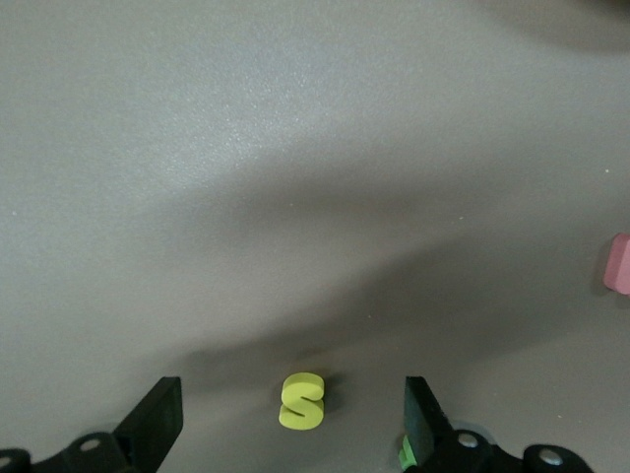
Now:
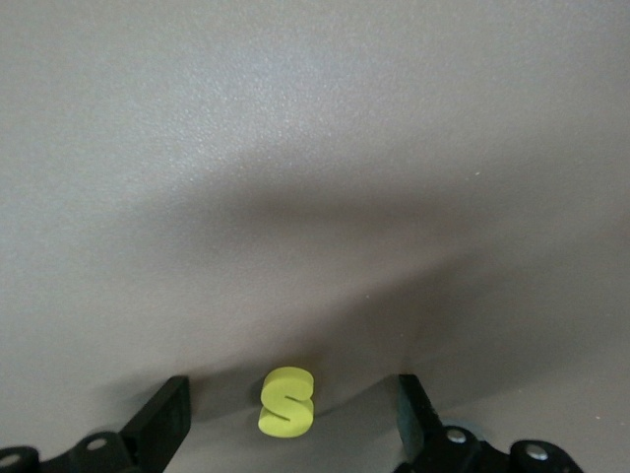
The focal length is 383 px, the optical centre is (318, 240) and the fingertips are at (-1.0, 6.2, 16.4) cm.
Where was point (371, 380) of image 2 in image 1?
[376, 380]
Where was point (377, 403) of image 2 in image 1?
[382, 401]
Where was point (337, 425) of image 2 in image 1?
[343, 420]
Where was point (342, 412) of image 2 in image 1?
[349, 409]
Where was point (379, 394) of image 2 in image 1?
[384, 393]
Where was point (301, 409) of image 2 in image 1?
[314, 408]
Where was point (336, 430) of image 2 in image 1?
[342, 424]
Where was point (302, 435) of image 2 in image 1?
[314, 428]
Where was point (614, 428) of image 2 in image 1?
[573, 425]
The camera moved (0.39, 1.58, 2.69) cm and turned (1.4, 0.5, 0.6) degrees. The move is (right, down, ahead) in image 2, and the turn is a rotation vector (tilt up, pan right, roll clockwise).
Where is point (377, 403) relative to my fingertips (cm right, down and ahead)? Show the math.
In image 1: (382, 401)
Lens distortion: small
With the camera's turn undone = (382, 401) rotated by (-1.4, -0.5, -0.6) degrees = (381, 411)
Parallax in y = 411 - 403 = 8 px, too small to triangulate
Depth ≈ 14.7 cm
Right of the camera = (x - centre x) × depth / focal length = (377 - 318) × 14.7 / 383 = 2.3 cm
Down from the camera = (y - centre y) × depth / focal length = (403 - 240) × 14.7 / 383 = 6.3 cm
Offset = (right, down, depth) - fingertips = (2.3, 6.3, 14.7) - (-1.0, 6.2, 16.4) = (3.3, 0.1, -1.7) cm
Between the fingers? maybe
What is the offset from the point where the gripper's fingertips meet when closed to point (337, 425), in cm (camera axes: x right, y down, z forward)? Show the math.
In image 1: (343, 420)
Lens distortion: small
With the camera's turn undone = (343, 420) rotated by (-1.4, -0.5, -0.6) degrees = (342, 431)
Parallax in y = 431 - 425 = 6 px, too small to triangulate
Depth ≈ 14.8 cm
Right of the camera = (x - centre x) × depth / focal length = (337 - 318) × 14.8 / 383 = 0.7 cm
Down from the camera = (y - centre y) × depth / focal length = (425 - 240) × 14.8 / 383 = 7.1 cm
Offset = (right, down, depth) - fingertips = (0.7, 7.1, 14.8) - (-1.0, 6.2, 16.4) = (1.7, 0.9, -1.6) cm
Between the fingers? yes
